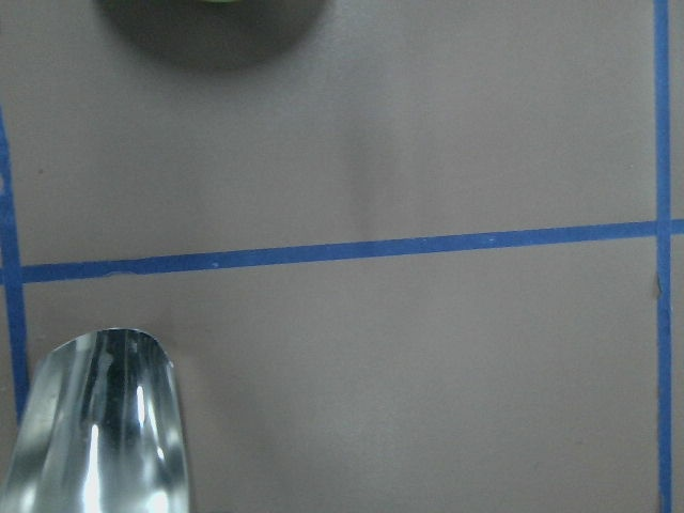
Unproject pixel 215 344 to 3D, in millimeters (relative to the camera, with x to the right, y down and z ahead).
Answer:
(-77, 54, 296)

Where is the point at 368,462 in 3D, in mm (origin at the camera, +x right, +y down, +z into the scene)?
(16, 132, 314)

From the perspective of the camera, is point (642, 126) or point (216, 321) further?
point (642, 126)

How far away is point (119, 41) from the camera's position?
0.913 feet

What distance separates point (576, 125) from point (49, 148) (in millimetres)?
317

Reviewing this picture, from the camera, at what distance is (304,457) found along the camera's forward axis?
0.308 metres

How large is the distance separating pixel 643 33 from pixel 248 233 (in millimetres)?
281

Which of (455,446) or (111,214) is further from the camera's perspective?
(455,446)

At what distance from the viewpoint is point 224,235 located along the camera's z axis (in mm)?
293

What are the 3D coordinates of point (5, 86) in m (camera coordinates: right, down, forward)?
(-0.187, -0.094, 0.273)

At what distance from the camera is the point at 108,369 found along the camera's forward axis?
0.272 meters

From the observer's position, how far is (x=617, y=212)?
32.2 cm

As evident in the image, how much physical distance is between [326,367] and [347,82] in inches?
6.82

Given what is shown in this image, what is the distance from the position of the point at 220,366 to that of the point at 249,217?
91mm

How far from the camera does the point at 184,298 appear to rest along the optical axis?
0.959ft

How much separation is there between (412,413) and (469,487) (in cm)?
6.5

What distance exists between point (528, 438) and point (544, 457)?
0.018m

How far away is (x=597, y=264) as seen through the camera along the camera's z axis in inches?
12.71

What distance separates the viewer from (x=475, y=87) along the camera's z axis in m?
0.305

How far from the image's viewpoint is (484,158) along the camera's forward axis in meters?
0.309

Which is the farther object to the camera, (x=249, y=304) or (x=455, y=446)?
(x=455, y=446)
